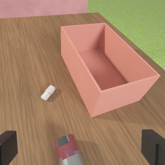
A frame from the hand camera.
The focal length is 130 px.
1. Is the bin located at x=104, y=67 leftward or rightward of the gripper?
Hmm, right.
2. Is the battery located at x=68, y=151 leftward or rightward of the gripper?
Hmm, left.
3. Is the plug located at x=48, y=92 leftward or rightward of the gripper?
Hmm, left.
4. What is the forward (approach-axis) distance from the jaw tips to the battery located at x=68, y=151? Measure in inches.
The battery located at x=68, y=151: 2.3 in.
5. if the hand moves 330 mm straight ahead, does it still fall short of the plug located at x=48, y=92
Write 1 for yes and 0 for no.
0
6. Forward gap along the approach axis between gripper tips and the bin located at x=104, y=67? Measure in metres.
0.238 m in the pointing direction.
